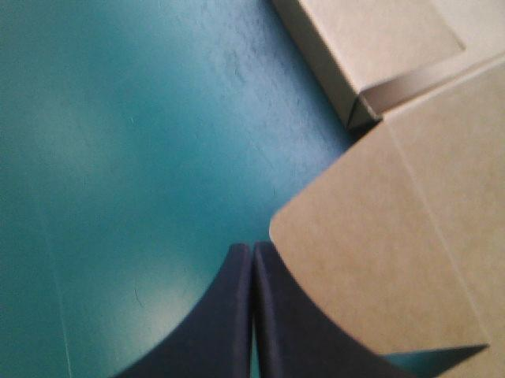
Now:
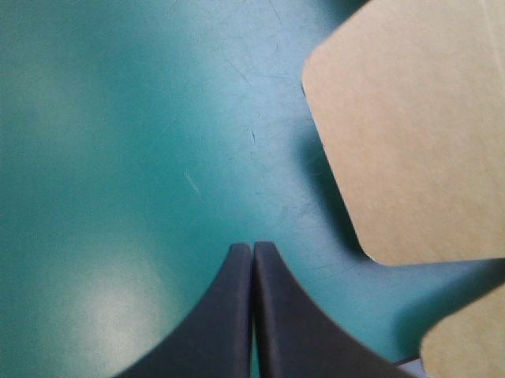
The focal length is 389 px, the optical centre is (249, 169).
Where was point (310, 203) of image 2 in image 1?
hidden
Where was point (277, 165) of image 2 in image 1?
hidden
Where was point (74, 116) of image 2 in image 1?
[118, 275]
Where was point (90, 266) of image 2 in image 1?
out of view
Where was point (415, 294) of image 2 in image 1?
out of view
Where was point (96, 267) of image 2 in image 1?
out of view
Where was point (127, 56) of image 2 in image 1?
[151, 215]
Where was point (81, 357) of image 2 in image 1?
out of view
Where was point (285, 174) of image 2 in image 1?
hidden
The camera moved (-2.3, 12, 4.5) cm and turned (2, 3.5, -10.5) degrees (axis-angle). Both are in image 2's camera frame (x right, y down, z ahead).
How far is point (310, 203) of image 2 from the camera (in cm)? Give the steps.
Match in image 1: hidden, so can't triangulate
Depth ≈ 26.4 cm
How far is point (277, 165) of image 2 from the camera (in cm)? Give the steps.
Match in image 1: hidden, so can't triangulate
Depth ≈ 27.1 cm
